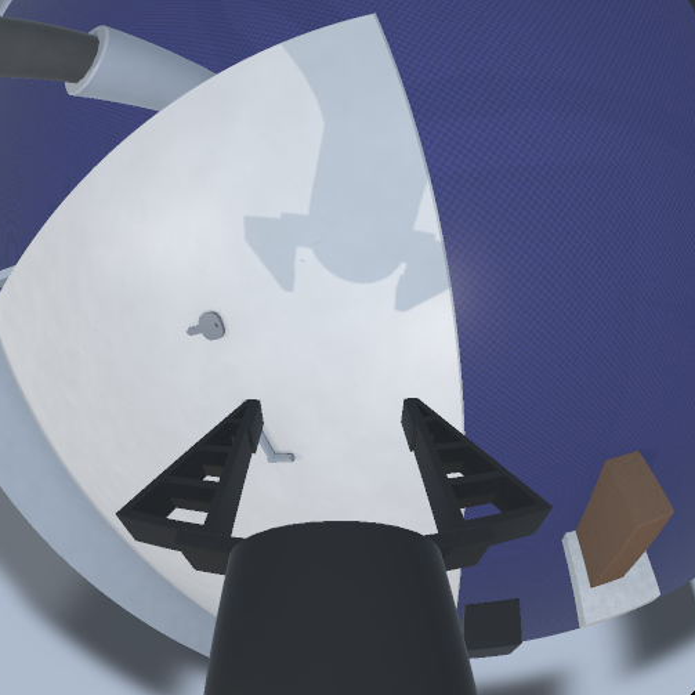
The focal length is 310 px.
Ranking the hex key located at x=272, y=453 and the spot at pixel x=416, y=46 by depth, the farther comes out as the spot at pixel x=416, y=46.
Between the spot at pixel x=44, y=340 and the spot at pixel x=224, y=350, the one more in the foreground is the spot at pixel x=224, y=350.
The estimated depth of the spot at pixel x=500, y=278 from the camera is 75.7 cm.
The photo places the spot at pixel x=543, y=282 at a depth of 73.0 cm.
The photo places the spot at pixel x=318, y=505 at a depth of 32.7 cm.
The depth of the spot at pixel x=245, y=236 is 21.3 cm.
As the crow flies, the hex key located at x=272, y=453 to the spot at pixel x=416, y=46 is 97.6 cm.
